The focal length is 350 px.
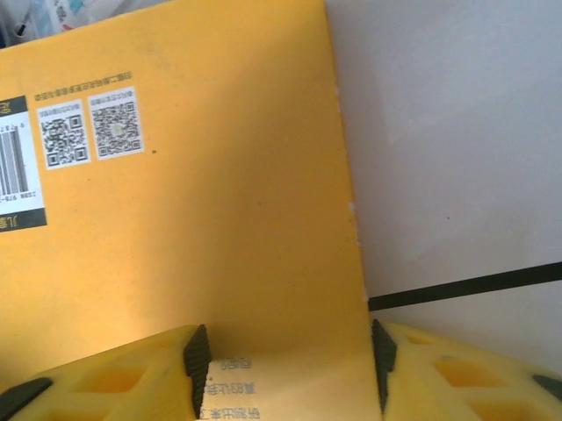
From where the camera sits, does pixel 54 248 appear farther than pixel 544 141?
Yes

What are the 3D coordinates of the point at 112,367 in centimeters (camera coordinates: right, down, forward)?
(-3.4, 3.1, 7.0)

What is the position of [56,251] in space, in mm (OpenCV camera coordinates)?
(-67, 11, 103)

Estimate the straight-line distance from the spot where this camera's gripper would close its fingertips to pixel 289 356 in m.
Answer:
0.004

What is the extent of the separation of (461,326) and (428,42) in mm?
73

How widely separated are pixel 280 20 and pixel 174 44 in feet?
0.096

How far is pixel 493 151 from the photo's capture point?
0.081 metres

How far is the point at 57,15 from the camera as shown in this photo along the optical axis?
0.583 ft

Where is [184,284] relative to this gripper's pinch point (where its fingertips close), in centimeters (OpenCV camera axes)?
(-2.9, -1.5, 0.4)

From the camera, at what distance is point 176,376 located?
71 millimetres

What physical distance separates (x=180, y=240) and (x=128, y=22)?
62 millimetres

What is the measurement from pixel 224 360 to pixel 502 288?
0.075 metres

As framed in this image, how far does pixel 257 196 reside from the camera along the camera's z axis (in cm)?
9.3

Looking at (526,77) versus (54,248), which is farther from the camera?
(54,248)

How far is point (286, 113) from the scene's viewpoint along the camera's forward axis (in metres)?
0.091

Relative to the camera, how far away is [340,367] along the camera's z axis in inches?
3.54

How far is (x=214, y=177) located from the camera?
0.094 meters

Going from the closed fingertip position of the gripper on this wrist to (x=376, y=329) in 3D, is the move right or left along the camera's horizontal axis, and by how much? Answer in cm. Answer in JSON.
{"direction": "right", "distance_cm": 2.2}

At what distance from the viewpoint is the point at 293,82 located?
90mm

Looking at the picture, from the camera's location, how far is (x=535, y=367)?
0.211 feet

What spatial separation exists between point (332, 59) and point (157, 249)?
7.0 cm

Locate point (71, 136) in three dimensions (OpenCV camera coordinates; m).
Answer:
(-0.060, -0.023, 0.099)

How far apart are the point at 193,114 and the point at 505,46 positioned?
0.253ft
